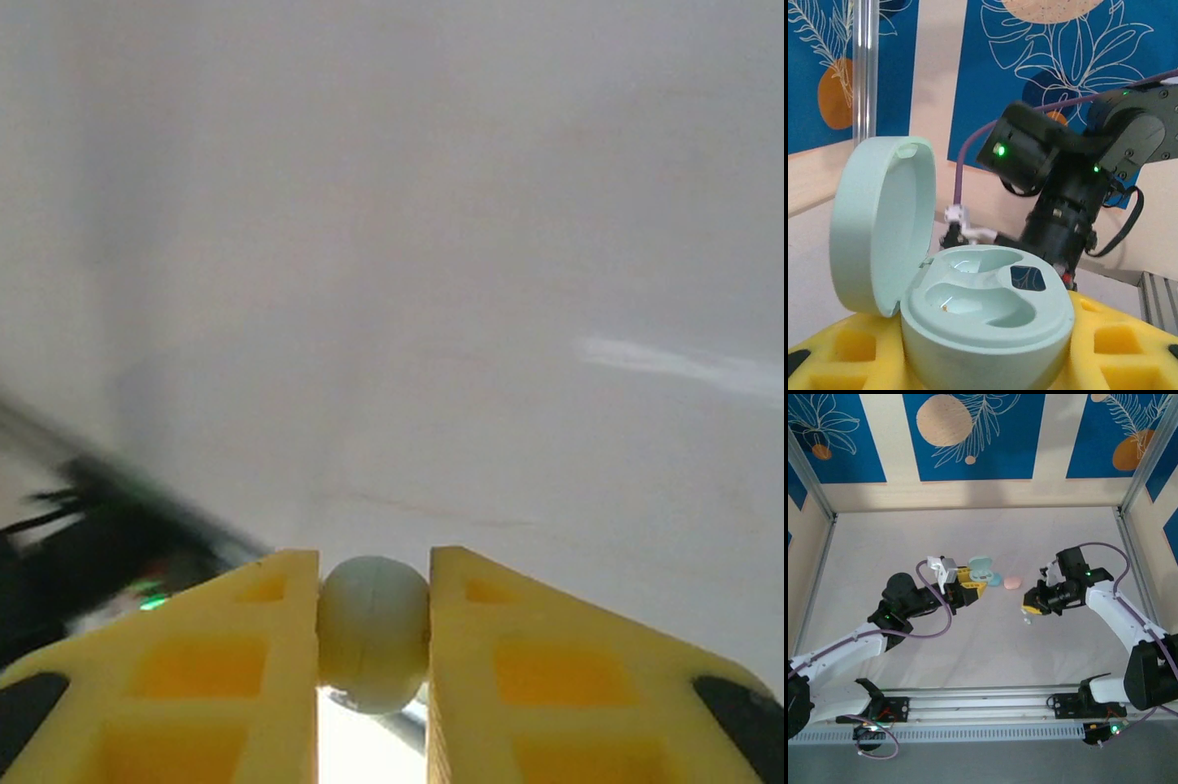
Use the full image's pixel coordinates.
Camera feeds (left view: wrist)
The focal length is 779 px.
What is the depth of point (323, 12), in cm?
25.3
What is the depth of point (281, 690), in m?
0.061
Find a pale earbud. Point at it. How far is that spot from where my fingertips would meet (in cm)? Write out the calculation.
Where the fingertips would meet: at (377, 588), depth ≈ 9.4 cm
Pale earbud: at (370, 632), depth ≈ 8.2 cm
Forward = object depth - fingertip depth = 8.2 - 9.4 = -1.2 cm
Right of the fingertips ≈ -0.1 cm
Down from the fingertips ≈ 0.1 cm
Total distance = √(forward² + right² + down²) = √((-1.2)² + (-0.1)² + 0.1²) = 1.2 cm
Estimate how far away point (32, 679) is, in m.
0.062
